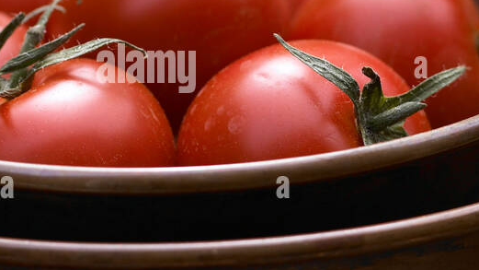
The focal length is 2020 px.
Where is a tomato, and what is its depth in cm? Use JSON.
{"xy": [284, 107], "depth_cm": 46.4}
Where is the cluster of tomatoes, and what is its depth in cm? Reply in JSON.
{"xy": [192, 4], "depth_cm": 49.1}
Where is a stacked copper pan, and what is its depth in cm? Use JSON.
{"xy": [157, 233], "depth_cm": 44.9}
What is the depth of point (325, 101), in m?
0.464
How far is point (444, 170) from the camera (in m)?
0.463
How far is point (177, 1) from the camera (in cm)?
49.0
